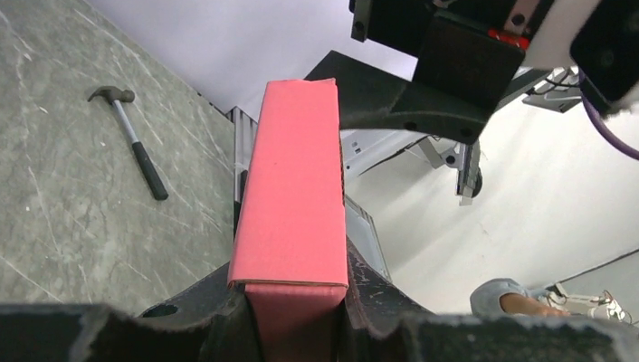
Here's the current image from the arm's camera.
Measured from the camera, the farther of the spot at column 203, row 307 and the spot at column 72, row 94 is the spot at column 72, row 94.
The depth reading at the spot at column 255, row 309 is 8.5 cm.
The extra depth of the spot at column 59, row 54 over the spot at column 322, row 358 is 38.8 cm.
